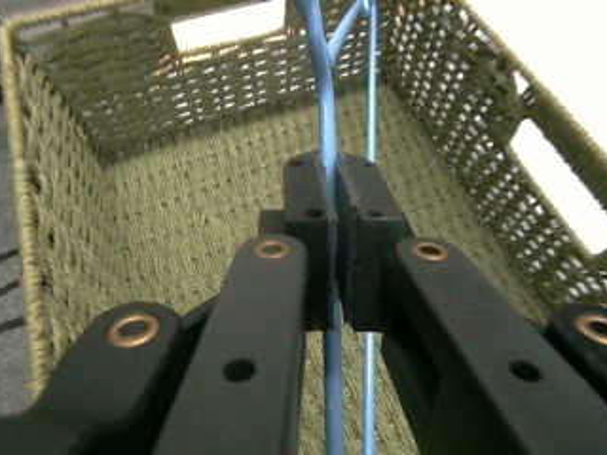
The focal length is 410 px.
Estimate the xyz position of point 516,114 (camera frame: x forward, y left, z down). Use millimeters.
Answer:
(230, -120, -63)

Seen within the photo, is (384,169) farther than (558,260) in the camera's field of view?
Yes

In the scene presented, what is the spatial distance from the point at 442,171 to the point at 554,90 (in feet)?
0.487

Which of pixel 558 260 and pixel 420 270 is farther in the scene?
pixel 558 260

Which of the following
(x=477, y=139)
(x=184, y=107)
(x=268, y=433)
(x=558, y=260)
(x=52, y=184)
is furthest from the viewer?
(x=184, y=107)

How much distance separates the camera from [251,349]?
0.057 m

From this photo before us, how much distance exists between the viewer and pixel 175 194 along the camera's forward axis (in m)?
0.304

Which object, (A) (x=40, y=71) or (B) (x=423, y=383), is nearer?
(B) (x=423, y=383)

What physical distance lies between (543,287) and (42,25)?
343 mm

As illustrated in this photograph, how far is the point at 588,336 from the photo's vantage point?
0.060 meters

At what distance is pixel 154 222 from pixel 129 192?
0.033m

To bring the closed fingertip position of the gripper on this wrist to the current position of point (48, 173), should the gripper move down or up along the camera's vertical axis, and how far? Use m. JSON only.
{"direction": "up", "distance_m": 0.023}

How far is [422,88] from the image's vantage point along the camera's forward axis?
0.317m

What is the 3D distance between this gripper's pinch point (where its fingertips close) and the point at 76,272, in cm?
15.0

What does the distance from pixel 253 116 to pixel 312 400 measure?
0.731ft

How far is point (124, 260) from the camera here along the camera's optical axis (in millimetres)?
279

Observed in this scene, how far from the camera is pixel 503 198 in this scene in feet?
0.887

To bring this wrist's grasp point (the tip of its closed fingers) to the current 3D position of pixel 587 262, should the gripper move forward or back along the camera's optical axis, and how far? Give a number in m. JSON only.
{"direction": "forward", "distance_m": 0.110}

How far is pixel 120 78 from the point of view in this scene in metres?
0.277

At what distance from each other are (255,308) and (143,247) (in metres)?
0.241

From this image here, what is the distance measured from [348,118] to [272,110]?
0.064 metres

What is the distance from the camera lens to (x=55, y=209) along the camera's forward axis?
0.672ft

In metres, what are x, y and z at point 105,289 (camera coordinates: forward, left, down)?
(0.231, 0.111, 0.035)

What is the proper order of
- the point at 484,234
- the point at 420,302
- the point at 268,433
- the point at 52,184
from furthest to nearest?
1. the point at 484,234
2. the point at 52,184
3. the point at 420,302
4. the point at 268,433

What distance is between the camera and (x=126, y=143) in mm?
319

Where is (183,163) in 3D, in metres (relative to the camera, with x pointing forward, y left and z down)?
(0.316, 0.092, -0.049)

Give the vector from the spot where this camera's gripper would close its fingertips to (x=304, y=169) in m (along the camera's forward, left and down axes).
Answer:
(0.004, 0.005, -0.011)
